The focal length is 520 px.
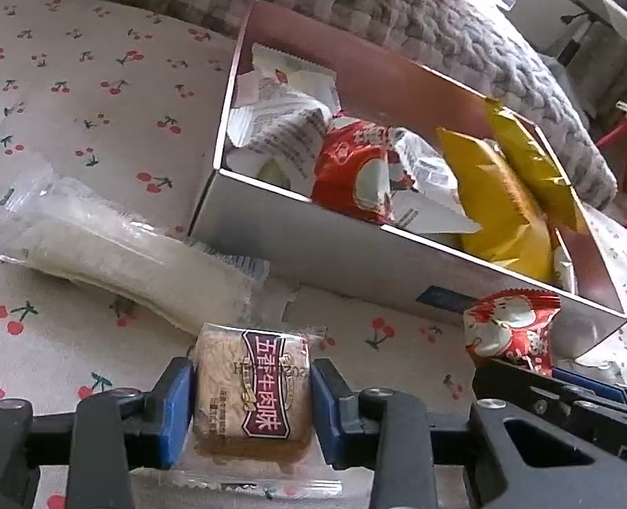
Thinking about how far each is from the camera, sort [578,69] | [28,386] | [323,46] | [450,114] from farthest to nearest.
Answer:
[578,69], [450,114], [323,46], [28,386]

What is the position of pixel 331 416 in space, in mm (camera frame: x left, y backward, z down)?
(-4, -109, 35)

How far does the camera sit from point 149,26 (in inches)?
12.63

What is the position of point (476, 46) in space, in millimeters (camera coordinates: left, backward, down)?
(-147, -412, -179)

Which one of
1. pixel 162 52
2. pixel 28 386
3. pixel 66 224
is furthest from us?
pixel 162 52

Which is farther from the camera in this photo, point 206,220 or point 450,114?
point 450,114

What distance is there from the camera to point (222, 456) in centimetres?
13.0

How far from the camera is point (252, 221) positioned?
20.6cm

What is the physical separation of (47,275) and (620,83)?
2.349m

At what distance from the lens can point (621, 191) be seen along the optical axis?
5.248 feet

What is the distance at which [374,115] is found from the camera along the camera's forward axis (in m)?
0.368

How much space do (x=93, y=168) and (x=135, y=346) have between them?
0.315 ft

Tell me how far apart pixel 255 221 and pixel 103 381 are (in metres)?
0.086

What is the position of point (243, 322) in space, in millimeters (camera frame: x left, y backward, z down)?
(28, -207, 28)

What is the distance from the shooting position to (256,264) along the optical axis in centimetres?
21.3

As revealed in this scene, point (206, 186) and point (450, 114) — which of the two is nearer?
point (206, 186)

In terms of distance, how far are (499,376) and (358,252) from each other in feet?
0.256

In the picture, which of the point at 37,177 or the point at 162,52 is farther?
the point at 162,52

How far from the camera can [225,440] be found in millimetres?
128

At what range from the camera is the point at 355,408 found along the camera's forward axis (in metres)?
0.109

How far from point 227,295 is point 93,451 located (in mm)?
128

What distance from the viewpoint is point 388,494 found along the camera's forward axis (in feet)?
0.225

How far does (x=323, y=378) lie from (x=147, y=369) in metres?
0.082
